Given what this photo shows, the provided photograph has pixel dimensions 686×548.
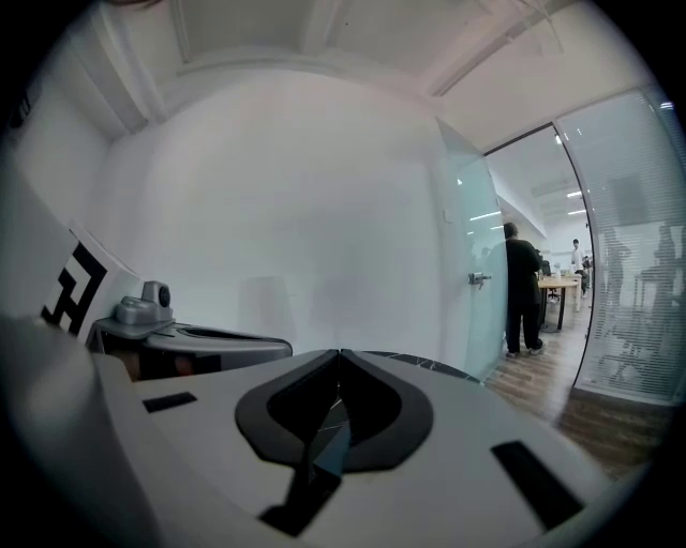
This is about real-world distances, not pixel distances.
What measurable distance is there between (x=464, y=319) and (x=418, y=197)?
89.0 cm

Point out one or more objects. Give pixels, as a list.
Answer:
- glass partition (472, 257)

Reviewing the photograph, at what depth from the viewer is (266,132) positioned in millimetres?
622

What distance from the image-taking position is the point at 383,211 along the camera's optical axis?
0.824 metres

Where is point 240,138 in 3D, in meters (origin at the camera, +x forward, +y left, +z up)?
(0.582, 0.503, 0.660)

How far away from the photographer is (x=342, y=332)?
72.6cm

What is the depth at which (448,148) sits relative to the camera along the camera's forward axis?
1.040 metres

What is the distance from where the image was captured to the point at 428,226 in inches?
36.63

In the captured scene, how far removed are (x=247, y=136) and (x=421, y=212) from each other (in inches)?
41.82

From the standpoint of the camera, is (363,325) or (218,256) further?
(363,325)

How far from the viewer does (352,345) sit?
73.8cm

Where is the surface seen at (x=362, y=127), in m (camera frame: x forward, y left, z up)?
(0.801, -0.123, 0.895)

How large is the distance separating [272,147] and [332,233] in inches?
20.93

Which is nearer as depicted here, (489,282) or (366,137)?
(366,137)

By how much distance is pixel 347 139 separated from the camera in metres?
0.766

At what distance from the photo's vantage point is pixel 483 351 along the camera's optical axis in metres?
1.003

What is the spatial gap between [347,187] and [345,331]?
0.702 m

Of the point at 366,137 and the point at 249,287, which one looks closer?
the point at 249,287
